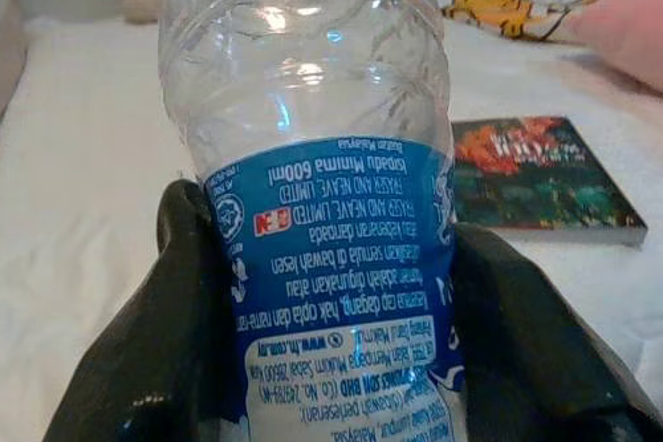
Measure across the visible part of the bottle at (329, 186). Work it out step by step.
True size ≈ 3.8 cm
Endpoints: (212, 200), (451, 172)
Apparent size = √((451 - 212)² + (200 - 172)²) = 241 px
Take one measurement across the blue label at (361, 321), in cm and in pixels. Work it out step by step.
True size ≈ 2.9 cm
Endpoints: (236, 329), (450, 317)
Apparent size = √((450 - 236)² + (329 - 317)²) = 214 px
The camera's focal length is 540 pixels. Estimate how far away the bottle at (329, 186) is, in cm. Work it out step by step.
Distance from the camera = focal length × true size / apparent size = 540 × 3.8 / 241 = 8.5 cm
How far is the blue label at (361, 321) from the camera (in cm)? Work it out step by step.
Distance from the camera = focal length × true size / apparent size = 540 × 2.9 / 214 = 7.3 cm
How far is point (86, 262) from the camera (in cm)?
43.4
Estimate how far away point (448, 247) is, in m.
0.080
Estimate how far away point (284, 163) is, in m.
0.073
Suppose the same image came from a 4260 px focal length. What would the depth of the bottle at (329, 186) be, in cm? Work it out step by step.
Distance from the camera = focal length × true size / apparent size = 4260 × 3.8 / 241 = 67.2 cm
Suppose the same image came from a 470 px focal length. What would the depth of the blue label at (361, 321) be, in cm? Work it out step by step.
Distance from the camera = focal length × true size / apparent size = 470 × 2.9 / 214 = 6.4 cm
